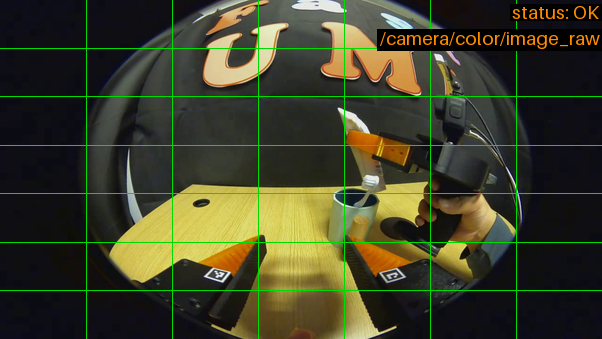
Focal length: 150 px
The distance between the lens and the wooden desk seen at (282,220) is 0.328 meters.
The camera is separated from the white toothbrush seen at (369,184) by 0.166 meters.
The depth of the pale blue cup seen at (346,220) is 0.215 meters.
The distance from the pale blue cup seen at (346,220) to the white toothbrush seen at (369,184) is 0.086 meters.
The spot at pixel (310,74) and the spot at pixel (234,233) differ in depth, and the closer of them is the spot at pixel (234,233).
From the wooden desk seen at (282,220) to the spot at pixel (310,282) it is 0.182 meters.
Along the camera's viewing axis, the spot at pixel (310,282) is 0.162 meters out.
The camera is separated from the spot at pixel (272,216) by 0.343 meters.
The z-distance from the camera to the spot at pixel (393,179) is 0.517 meters.
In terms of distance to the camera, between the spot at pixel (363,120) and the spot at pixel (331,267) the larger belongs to the spot at pixel (363,120).
